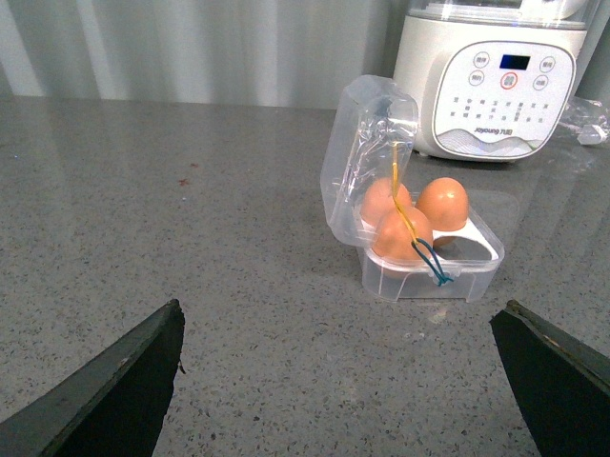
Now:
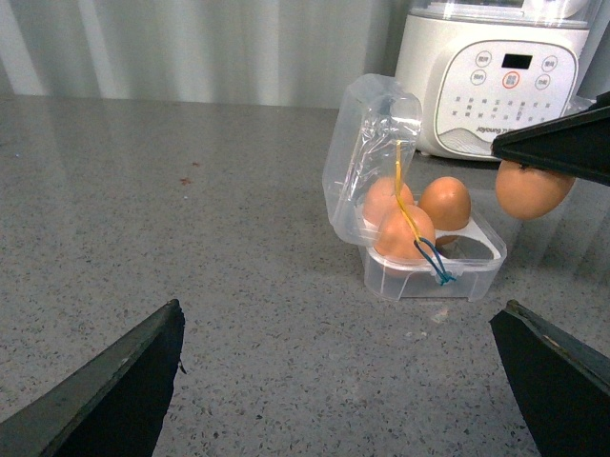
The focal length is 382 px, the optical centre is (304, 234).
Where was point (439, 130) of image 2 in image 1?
[438, 131]
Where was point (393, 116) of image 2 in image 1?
[389, 117]
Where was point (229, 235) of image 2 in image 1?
[227, 236]
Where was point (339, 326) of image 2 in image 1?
[337, 327]
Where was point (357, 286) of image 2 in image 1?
[355, 287]
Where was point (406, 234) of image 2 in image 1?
[403, 235]
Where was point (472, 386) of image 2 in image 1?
[469, 387]
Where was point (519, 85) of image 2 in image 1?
[517, 85]
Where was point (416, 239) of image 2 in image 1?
[414, 240]
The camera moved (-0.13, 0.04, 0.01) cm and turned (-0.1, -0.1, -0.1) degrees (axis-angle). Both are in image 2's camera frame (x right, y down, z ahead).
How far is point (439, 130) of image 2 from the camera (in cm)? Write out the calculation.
Match in image 1: (438, 131)
Lens distortion: small
Corrected for the turn = (438, 131) rotated by (0.1, 0.1, 0.1) degrees = (439, 130)
Shift in x = 439 - 439 = 0 px, too small to triangulate
Depth by eye ≈ 46.5 cm
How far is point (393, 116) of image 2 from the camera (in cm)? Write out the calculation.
Match in image 1: (389, 117)
Lens distortion: small
Corrected for the turn = (389, 117) rotated by (0.1, 0.1, 0.1) degrees = (390, 116)
Shift in x = 390 - 393 = -3 px, too small to triangulate
Depth by eye ≈ 19.6 cm
